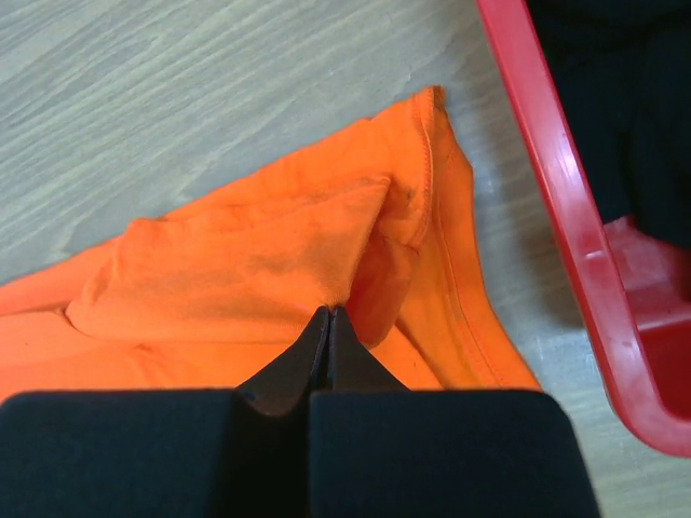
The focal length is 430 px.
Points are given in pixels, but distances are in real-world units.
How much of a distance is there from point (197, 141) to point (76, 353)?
0.575ft

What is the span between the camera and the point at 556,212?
13.8cm

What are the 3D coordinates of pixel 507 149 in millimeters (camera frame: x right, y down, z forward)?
(81, -57, 214)

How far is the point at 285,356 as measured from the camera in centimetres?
9.9

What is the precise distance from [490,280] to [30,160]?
320 mm

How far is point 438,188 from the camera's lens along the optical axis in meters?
0.21

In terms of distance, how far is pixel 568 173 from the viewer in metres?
0.14

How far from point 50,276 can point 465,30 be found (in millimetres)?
308

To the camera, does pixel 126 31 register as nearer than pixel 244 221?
No

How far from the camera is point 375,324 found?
0.20m

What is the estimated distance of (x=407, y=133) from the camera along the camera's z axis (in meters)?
0.21

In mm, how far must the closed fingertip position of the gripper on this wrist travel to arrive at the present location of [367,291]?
57

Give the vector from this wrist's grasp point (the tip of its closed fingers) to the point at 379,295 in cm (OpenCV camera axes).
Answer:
(2.1, -0.3, 5.5)

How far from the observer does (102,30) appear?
271 millimetres

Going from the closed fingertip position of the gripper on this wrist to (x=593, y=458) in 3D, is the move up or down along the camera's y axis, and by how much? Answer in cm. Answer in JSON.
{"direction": "down", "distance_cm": 8.3}

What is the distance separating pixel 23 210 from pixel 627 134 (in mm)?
379

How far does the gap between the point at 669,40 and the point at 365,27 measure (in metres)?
0.14

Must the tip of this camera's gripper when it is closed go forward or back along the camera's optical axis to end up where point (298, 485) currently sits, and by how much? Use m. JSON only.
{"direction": "back", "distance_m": 0.089}

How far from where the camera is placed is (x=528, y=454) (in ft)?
0.10

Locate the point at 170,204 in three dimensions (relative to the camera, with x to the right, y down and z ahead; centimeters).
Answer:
(-11.4, -3.6, 27.0)

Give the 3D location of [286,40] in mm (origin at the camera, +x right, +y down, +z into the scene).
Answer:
(-35, -125, 239)

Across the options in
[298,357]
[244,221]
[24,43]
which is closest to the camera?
[298,357]

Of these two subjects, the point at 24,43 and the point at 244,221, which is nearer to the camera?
the point at 244,221

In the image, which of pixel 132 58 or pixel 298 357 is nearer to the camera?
pixel 298 357

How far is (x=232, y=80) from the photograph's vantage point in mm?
250

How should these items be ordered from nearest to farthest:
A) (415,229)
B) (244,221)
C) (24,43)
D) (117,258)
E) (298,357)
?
(298,357)
(415,229)
(244,221)
(117,258)
(24,43)

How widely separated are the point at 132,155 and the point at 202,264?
9.8 cm
